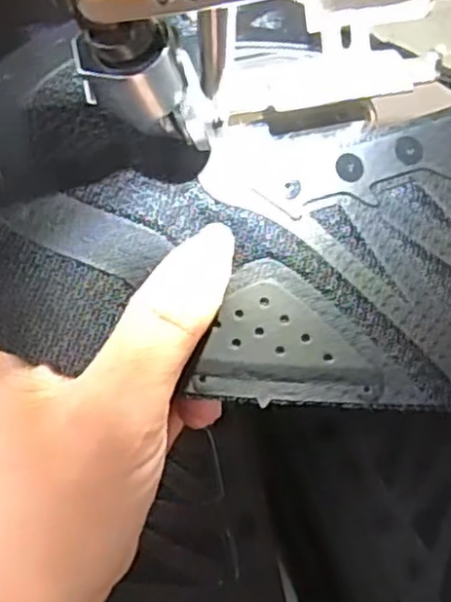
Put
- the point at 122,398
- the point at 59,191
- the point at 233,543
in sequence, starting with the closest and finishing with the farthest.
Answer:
the point at 122,398 < the point at 59,191 < the point at 233,543

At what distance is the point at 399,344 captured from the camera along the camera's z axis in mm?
189

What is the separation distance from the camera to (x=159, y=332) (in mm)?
169

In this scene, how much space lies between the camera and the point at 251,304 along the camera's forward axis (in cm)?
18.7

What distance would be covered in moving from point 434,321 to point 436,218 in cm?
3.1

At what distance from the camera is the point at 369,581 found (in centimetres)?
25.5

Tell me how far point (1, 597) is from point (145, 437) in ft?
0.16

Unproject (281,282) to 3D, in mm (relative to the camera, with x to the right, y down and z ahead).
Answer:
(15, -5, 188)

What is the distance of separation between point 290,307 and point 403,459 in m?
0.11

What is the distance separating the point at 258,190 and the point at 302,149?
0.063 ft

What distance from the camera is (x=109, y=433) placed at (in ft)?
0.54

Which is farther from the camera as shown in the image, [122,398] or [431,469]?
[431,469]

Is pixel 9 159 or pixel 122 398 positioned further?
pixel 9 159

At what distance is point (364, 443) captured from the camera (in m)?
0.27

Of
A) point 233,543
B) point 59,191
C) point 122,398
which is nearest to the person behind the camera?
point 122,398

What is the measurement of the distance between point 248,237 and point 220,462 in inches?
4.05

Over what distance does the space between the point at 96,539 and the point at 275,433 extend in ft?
0.35

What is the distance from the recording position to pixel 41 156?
19.3 centimetres

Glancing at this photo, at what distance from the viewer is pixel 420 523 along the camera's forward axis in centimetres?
26.3

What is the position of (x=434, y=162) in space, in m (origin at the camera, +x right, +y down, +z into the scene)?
(0.062, -0.041, 0.201)

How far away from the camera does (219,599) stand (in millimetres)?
251

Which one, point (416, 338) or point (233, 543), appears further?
point (233, 543)

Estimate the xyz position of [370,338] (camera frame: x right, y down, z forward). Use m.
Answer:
(0.039, 0.010, 0.187)
